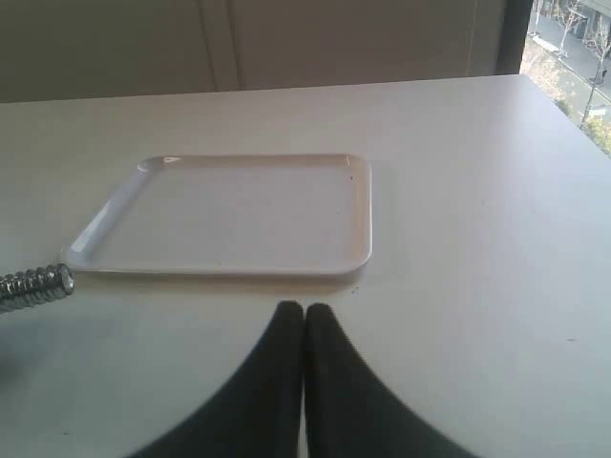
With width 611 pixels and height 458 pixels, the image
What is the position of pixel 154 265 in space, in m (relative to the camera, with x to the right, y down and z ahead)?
(-0.130, 0.049, 0.409)

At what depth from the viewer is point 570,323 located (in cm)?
32.1

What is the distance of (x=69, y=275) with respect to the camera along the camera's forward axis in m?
0.322

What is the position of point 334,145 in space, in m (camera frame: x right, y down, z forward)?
(0.036, -0.075, 0.560)

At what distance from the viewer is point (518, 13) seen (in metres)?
0.694

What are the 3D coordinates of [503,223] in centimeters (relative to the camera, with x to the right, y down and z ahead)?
(17.4, 1.3, 41.3)

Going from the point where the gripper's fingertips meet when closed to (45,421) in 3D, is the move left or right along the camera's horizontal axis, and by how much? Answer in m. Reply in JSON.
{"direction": "left", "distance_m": 0.162}

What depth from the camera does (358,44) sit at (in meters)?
0.717

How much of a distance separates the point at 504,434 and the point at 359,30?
0.590 m

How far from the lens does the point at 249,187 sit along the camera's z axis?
49.7 cm

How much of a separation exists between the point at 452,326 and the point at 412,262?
0.068m

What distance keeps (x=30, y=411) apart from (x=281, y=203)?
0.261m

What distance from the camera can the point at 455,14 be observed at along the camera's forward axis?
69.4 centimetres

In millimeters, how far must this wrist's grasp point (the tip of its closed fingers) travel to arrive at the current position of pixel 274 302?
246

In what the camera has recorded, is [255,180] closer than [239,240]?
No

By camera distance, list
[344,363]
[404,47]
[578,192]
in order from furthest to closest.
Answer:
[404,47] > [578,192] > [344,363]

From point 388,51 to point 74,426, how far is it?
2.071 ft

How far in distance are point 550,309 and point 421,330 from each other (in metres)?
0.092

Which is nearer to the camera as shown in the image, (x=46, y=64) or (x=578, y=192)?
(x=578, y=192)

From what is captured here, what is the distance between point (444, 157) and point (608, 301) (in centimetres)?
22.4

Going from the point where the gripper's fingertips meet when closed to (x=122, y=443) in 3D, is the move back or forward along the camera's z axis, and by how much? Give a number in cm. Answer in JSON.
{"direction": "forward", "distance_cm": 16.2}

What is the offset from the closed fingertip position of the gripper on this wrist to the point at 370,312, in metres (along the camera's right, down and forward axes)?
(0.049, 0.044, 0.225)

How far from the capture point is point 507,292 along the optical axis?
34.9 centimetres

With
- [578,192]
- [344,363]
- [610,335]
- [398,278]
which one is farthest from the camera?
[578,192]

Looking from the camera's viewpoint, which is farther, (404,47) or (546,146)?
(404,47)

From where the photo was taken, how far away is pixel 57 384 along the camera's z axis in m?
0.320

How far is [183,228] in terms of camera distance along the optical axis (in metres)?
0.449
